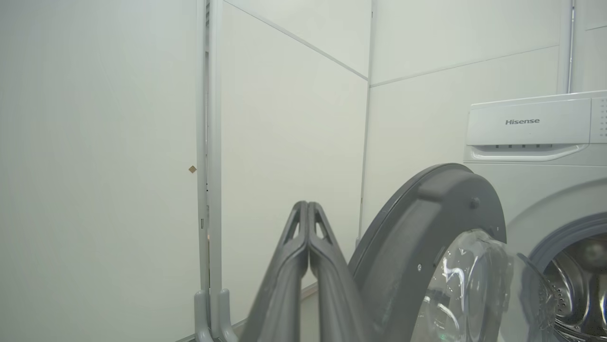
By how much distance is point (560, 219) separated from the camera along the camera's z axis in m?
0.396

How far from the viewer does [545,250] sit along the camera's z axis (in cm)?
41.2

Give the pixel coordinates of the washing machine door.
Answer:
(412,223)

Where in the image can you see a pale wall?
(95, 143)
